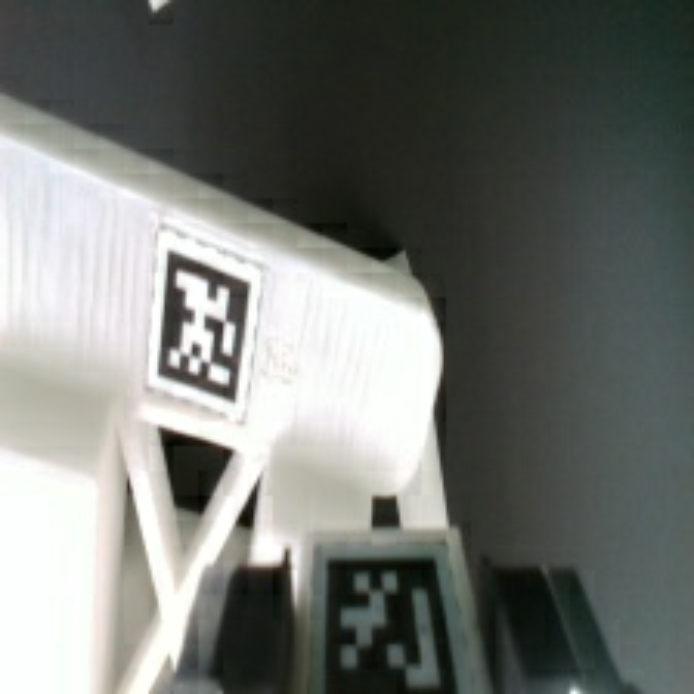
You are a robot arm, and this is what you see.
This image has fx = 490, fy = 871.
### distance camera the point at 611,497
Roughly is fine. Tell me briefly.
Roughly 0.26 metres from the viewpoint.

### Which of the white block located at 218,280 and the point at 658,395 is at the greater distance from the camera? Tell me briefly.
The point at 658,395.

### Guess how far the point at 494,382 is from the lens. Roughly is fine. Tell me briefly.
It's roughly 0.24 metres from the lens.

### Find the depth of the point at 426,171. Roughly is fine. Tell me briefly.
The depth is 0.21 metres.

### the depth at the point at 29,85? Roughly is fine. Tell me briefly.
Close to 0.19 metres.

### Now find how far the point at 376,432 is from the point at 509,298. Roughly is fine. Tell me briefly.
0.12 metres or so.

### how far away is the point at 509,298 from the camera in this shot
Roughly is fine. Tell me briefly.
Around 0.23 metres.

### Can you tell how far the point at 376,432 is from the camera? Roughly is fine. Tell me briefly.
0.14 metres.

